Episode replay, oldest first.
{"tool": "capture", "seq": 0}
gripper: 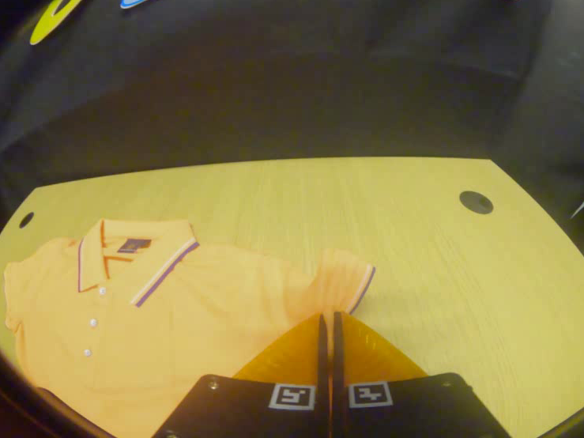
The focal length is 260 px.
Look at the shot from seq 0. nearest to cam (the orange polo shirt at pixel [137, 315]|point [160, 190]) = The orange polo shirt at pixel [137, 315]
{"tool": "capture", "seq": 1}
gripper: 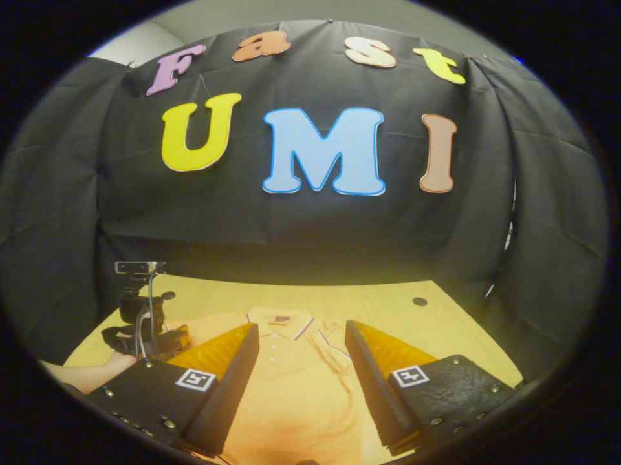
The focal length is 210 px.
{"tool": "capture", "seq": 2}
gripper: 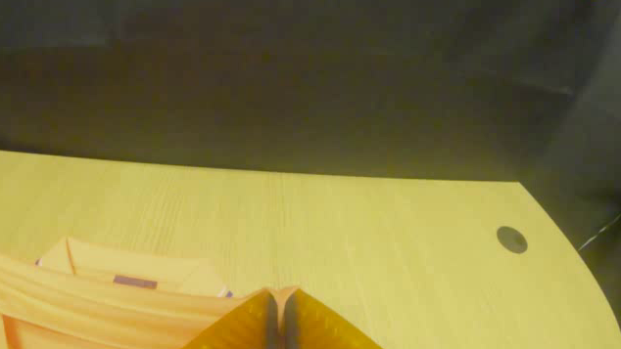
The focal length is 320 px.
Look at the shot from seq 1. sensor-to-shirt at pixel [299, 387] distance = 0.283 m
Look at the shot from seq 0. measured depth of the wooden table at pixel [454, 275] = 0.195 m
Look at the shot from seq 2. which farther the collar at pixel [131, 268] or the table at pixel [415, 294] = The table
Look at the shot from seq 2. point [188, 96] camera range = 0.284 m
